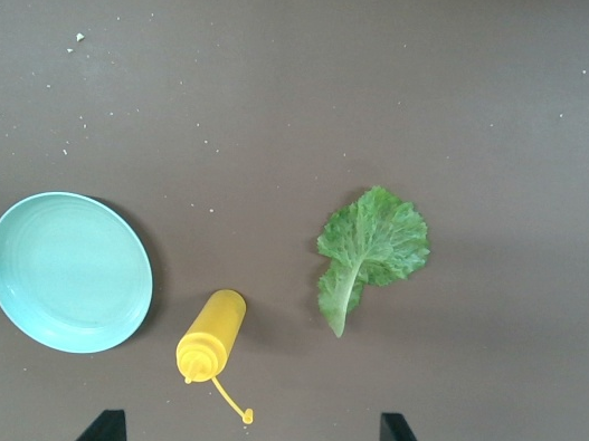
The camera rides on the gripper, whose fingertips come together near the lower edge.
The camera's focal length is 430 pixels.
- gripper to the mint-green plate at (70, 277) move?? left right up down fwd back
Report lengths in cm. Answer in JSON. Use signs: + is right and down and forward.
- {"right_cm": -24.8, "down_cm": -0.3, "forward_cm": 36.8}
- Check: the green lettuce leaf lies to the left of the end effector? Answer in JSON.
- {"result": false}
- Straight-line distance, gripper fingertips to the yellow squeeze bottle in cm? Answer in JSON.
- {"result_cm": 23.3}
